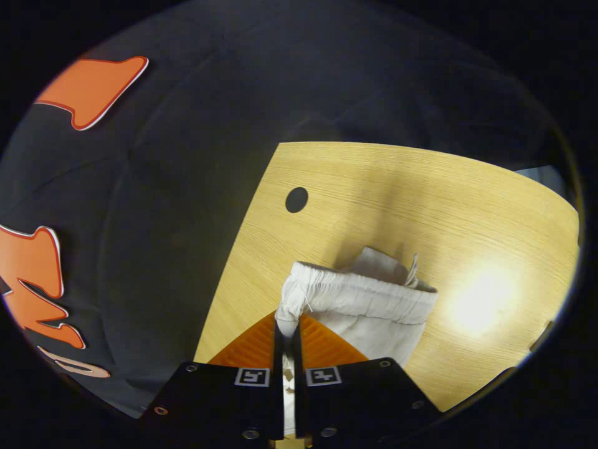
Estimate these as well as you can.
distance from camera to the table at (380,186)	28.5 centimeters
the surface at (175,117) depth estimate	22.8 centimeters
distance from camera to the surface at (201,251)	38.6 centimeters
